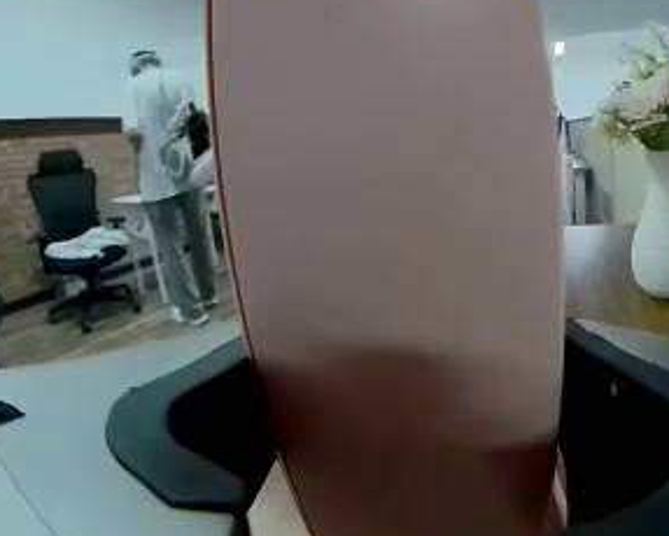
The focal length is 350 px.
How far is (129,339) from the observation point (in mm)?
2439

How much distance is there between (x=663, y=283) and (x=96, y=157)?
368.8 centimetres

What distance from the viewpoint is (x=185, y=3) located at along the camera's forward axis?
2.961 m

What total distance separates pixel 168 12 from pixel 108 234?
2.268 metres

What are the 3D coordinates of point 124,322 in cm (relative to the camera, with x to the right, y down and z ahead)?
(-154.9, 46.6, 263.5)

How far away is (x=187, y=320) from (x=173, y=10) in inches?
116.36

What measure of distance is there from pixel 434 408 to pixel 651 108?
16.80 inches

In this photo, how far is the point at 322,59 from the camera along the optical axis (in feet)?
0.163

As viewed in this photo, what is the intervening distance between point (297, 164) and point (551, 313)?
0.166 feet

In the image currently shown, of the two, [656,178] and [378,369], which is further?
[656,178]

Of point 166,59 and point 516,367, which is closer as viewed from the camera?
point 516,367

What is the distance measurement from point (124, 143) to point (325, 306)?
370.3 centimetres

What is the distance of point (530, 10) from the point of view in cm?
3.9

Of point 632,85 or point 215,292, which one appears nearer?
point 632,85

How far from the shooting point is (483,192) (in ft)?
0.166

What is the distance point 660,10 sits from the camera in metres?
2.143

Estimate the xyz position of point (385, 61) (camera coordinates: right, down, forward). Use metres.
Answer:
(0.007, -0.031, 0.047)

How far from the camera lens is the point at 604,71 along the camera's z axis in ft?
9.655

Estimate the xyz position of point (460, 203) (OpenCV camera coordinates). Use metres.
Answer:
(0.020, -0.009, 0.052)

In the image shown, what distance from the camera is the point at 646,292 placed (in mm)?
383

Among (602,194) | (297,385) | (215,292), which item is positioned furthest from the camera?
(215,292)

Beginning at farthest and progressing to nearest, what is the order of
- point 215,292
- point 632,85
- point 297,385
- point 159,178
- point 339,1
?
1. point 215,292
2. point 159,178
3. point 632,85
4. point 297,385
5. point 339,1

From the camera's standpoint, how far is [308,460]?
80 millimetres
